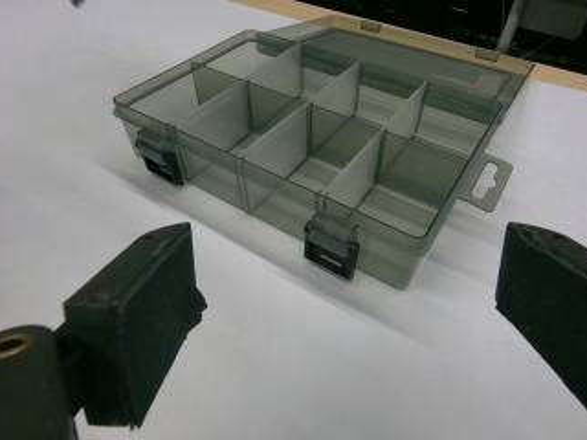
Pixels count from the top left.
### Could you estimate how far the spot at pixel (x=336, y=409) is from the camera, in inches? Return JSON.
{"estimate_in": 6.2}

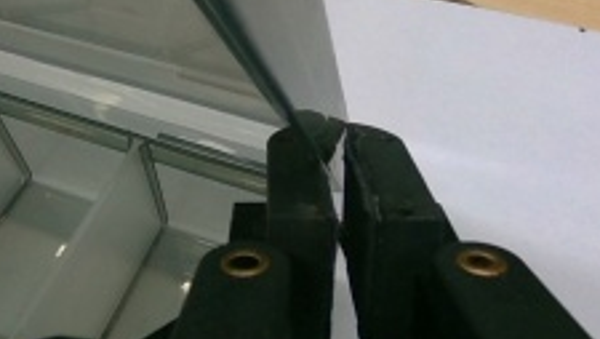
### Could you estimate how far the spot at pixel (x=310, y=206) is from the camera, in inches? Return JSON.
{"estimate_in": 3.2}

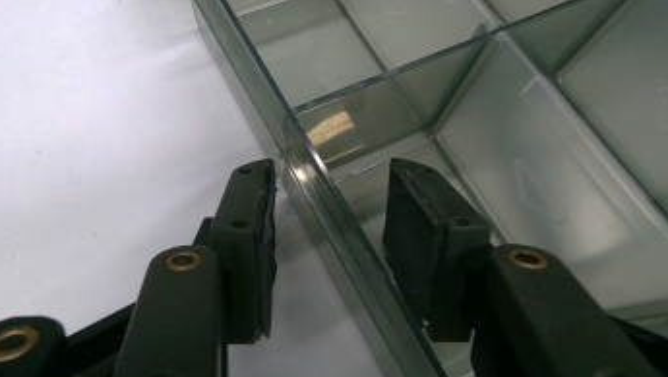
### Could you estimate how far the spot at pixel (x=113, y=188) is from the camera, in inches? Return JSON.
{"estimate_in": 4.2}

